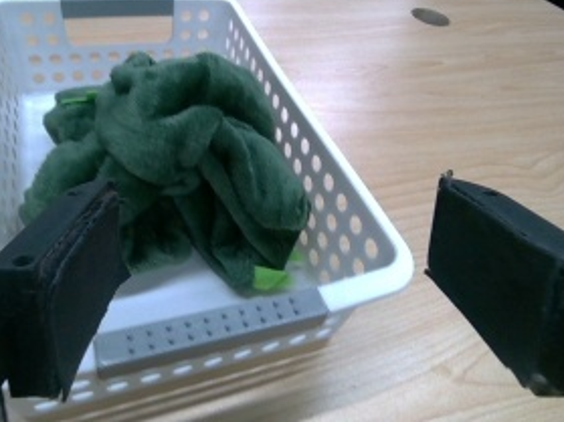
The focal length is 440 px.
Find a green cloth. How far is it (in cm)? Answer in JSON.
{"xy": [166, 132], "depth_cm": 18.9}
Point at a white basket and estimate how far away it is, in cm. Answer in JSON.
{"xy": [29, 63], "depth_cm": 31.9}
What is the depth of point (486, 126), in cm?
39.0
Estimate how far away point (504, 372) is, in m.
0.227
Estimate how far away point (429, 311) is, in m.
0.247
